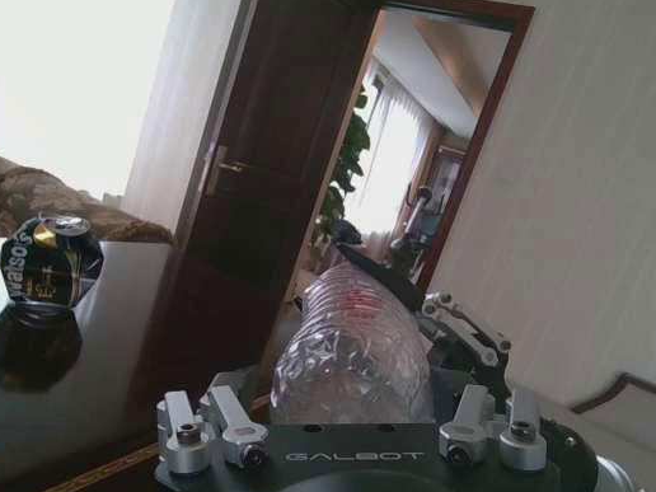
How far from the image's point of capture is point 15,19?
2.266 metres

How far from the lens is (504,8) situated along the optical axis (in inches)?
95.31

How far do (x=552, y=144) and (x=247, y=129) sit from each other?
1413 millimetres

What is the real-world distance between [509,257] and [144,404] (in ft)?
7.358

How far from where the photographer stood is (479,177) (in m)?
2.492

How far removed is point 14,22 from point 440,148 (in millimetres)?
3715

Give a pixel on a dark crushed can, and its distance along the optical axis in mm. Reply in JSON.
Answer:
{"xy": [48, 263], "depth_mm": 518}

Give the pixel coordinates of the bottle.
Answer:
[348, 348]

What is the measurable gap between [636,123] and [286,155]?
1.598 m

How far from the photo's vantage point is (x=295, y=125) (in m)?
2.583

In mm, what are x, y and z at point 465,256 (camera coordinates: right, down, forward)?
(684, 51, 2519)

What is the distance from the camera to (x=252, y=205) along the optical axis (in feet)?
8.352

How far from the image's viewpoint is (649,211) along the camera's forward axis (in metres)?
2.184

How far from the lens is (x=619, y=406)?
87.51 inches

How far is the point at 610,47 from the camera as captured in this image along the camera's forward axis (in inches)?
88.70

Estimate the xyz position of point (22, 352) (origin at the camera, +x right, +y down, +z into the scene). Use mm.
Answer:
(-281, 98, 443)
